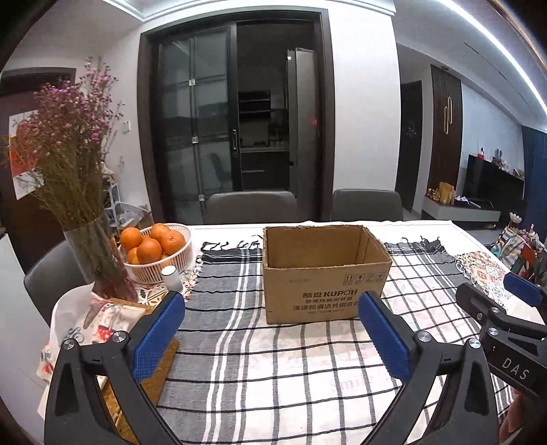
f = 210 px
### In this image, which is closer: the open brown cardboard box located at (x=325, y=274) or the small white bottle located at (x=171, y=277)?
The open brown cardboard box

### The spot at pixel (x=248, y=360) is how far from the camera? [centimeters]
32.6 cm

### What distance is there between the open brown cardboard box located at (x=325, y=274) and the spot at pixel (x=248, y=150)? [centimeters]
329.3 cm

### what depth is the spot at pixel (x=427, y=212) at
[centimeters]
229.9 cm

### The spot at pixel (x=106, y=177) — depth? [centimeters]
135.5 cm

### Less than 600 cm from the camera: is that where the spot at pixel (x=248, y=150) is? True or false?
True

